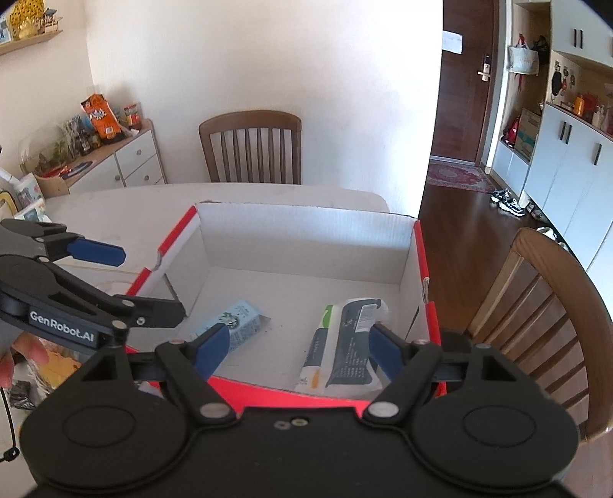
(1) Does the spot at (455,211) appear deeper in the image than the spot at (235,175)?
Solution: yes
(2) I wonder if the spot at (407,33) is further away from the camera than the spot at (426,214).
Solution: no
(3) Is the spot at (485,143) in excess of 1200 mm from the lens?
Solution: yes
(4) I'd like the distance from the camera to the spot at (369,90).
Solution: The camera is 871 mm from the spot at (369,90).
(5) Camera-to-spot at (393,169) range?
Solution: I'd say 1064 mm.
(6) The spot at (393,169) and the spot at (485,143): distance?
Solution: approx 1732 mm
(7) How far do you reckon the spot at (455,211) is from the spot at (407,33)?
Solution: Approximately 1349 mm.
